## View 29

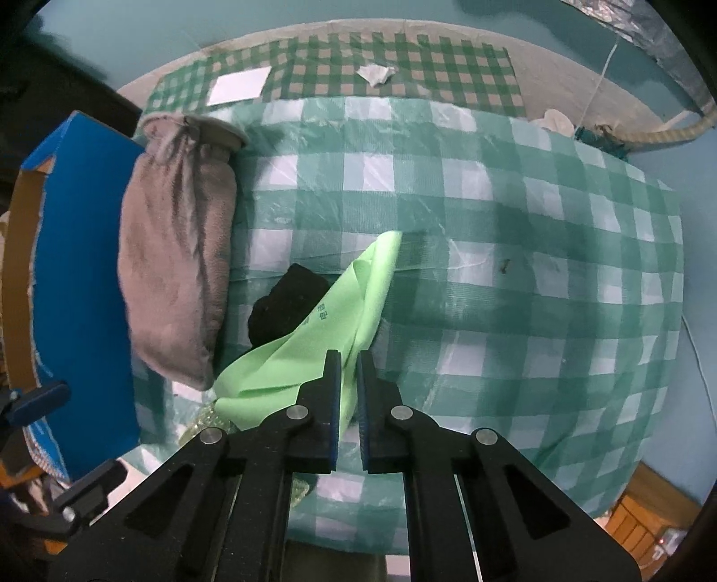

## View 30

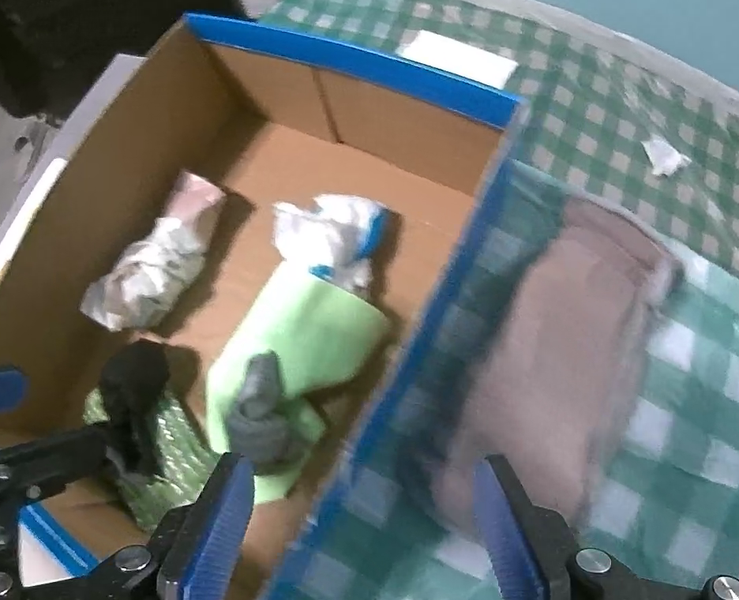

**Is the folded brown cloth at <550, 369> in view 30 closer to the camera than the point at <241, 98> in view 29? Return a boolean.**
True

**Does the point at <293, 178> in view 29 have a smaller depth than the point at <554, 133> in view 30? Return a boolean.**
True

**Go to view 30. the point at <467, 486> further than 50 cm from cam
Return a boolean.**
False

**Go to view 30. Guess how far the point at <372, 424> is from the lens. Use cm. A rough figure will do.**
20 cm

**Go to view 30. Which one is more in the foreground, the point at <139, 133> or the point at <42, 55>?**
The point at <139, 133>

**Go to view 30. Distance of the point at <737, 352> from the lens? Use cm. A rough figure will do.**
26 cm

